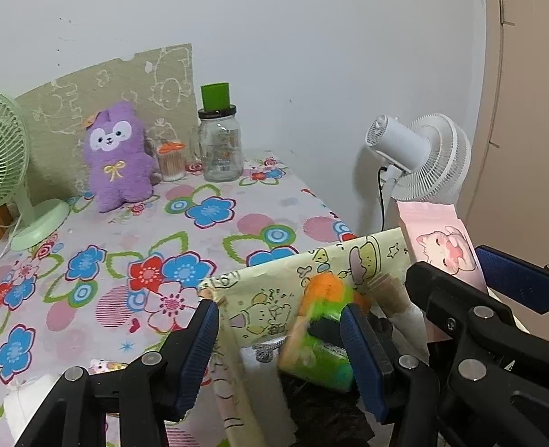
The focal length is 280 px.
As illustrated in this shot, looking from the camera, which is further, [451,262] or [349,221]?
[349,221]

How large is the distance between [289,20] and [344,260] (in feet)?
1.957

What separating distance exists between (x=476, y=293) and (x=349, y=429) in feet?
0.379

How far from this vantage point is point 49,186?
0.506 meters

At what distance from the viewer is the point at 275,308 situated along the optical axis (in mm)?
207

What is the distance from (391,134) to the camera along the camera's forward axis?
0.592 metres

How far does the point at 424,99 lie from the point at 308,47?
1.506 feet

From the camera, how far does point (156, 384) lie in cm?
6.3

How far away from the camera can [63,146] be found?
481 millimetres

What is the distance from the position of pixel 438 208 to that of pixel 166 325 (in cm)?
26.8

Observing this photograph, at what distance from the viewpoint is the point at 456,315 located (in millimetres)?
74

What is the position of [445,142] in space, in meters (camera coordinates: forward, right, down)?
(0.564, 0.419, -0.202)

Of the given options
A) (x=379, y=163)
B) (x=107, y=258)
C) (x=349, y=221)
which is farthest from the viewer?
(x=349, y=221)

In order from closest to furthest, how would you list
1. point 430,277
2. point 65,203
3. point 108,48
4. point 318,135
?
point 430,277 < point 108,48 < point 65,203 < point 318,135

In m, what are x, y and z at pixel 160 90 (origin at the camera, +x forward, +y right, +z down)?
(0.519, -0.249, -0.293)

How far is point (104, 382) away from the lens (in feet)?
0.202

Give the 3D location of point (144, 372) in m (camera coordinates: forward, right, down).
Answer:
(0.064, -0.037, 0.042)

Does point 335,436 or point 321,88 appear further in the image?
point 321,88

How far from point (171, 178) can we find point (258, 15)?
420 millimetres

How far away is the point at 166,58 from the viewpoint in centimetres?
48.5

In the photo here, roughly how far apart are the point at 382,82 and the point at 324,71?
202 mm

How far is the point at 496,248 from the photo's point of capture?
872 millimetres

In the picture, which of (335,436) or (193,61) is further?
(193,61)
